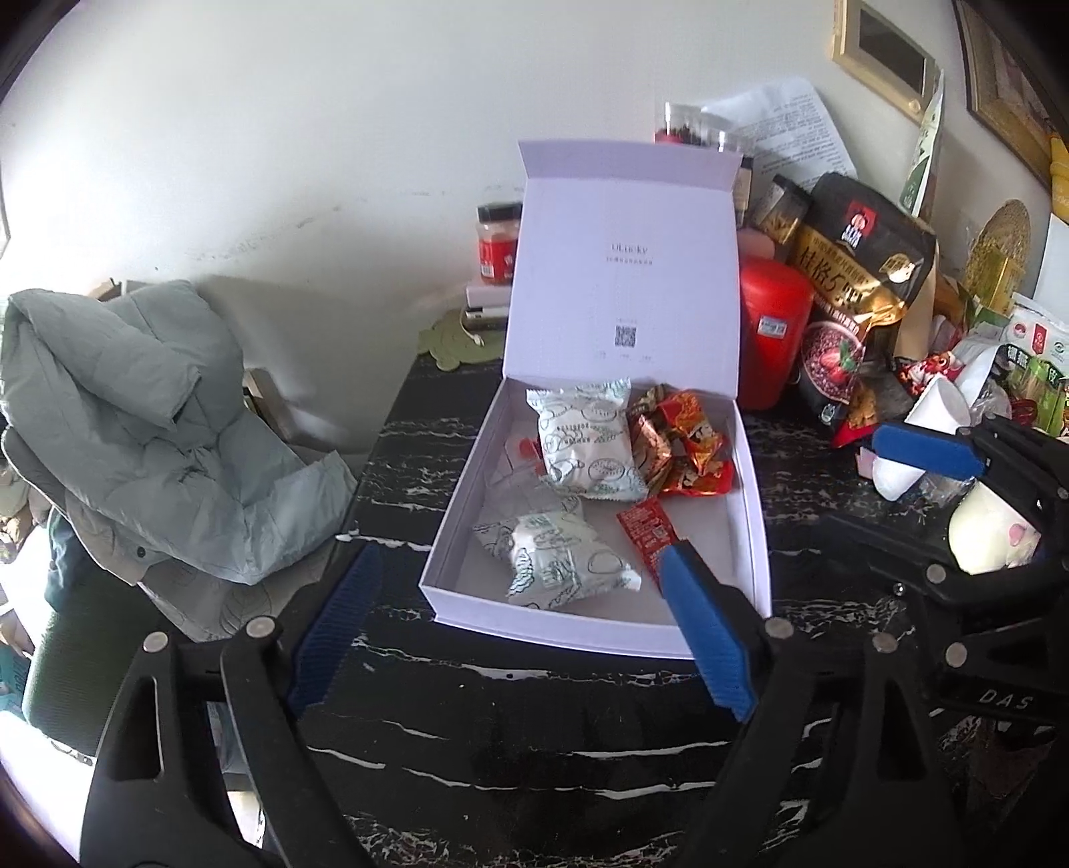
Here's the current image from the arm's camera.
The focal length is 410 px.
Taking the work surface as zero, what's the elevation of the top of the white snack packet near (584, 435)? 0.071 m
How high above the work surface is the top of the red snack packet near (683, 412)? 0.070 m
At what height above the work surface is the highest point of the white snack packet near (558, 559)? 0.061 m
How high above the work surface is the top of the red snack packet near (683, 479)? 0.035 m
